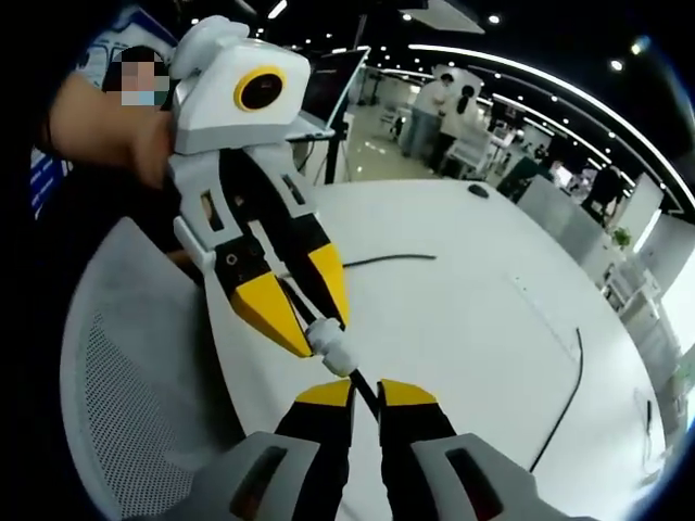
- Any idea how far point x=504, y=347 is from point x=352, y=302? Measure in centimetres. No need to be exact.
- 28 cm
- Find the real distance, not the image one, between point x=416, y=249 and point x=458, y=325. Measure in centimetres. No need to be exact.
- 18 cm
- Guess how far point x=504, y=347 is from the lens. Measure in centimetres. No need to be exact.
- 33 cm
- Please tell me the depth of point x=416, y=249 as seen from the camera. Measure in centimetres. No need to be exact.
- 46 cm
- Does point x=458, y=325 lie beyond 70 cm of the camera? Yes or no?
- No
- Is point x=210, y=265 at less than 20 cm from the camera? Yes or no?
- Yes
